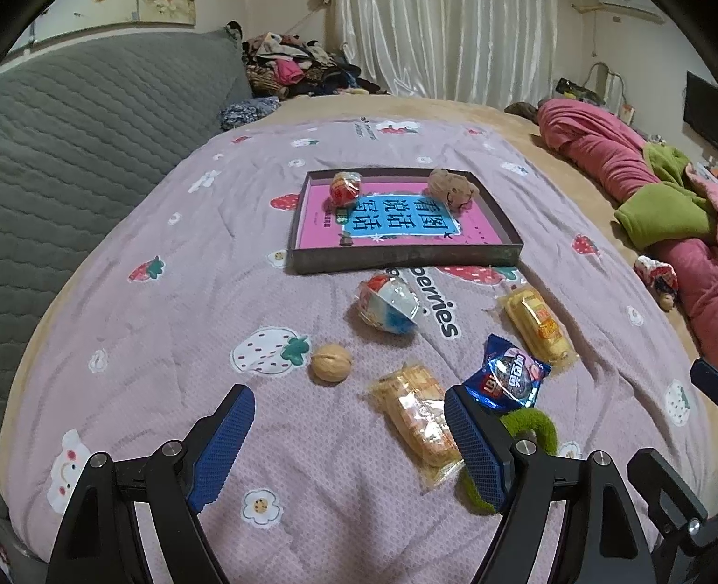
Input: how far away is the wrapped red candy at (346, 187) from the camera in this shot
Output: 41.0 cm
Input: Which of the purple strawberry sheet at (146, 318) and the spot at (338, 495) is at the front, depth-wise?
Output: The spot at (338, 495)
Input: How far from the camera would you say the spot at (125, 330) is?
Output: 26.9 cm
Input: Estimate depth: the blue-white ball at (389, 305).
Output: 25.1 cm
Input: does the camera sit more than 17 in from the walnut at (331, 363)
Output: No
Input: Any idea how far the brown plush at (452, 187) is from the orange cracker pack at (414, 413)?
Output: 35.4 cm
